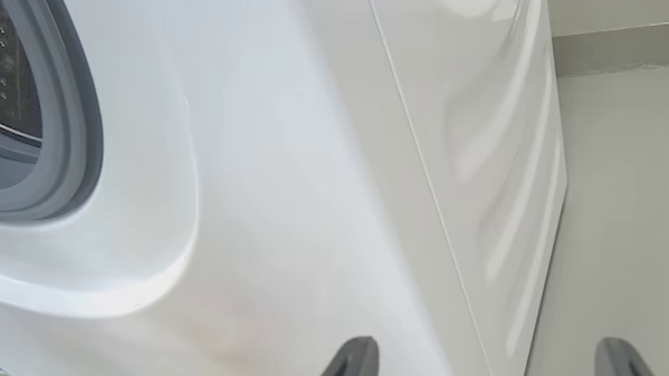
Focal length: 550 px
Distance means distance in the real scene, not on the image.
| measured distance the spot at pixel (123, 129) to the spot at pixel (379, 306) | 15.6 cm. |
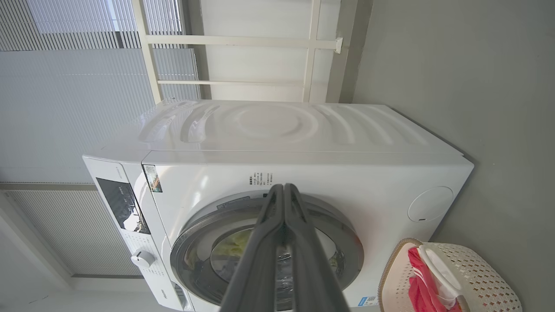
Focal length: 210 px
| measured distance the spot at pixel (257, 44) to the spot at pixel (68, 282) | 251.0 cm. |
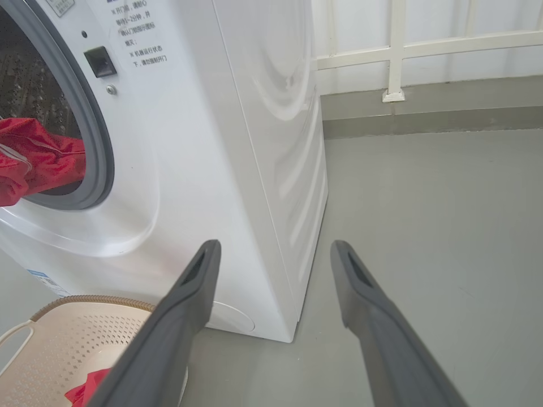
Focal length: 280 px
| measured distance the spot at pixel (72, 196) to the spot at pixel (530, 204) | 79.6 cm. |
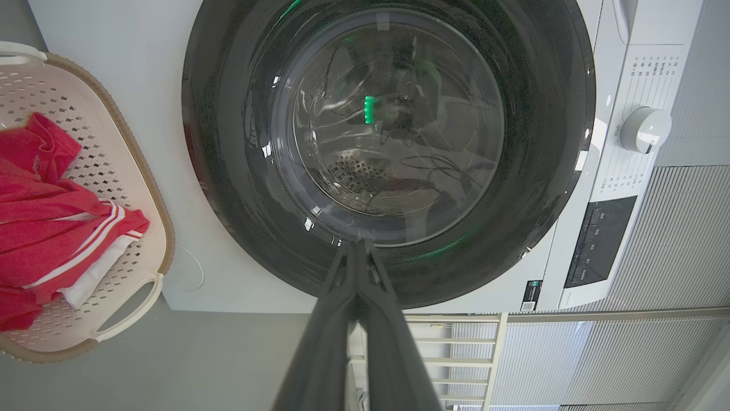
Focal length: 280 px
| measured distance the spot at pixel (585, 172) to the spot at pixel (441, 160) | 16.4 cm. |
